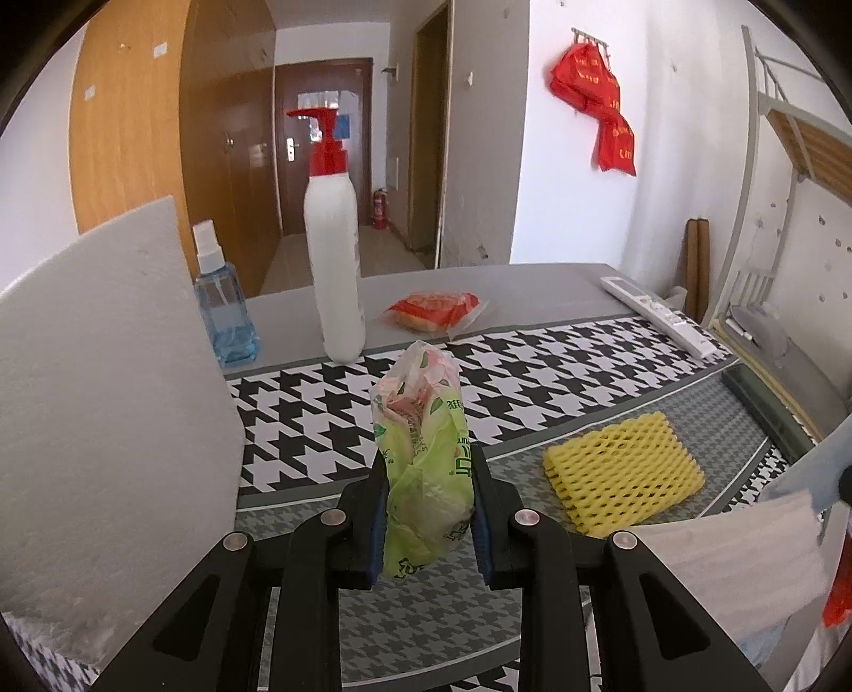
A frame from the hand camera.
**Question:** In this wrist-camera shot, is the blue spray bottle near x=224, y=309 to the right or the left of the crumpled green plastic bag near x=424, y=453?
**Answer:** left

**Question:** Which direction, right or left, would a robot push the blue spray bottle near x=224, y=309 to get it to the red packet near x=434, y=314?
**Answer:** right

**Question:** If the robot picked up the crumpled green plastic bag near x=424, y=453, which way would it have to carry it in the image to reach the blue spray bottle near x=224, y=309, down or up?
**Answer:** up

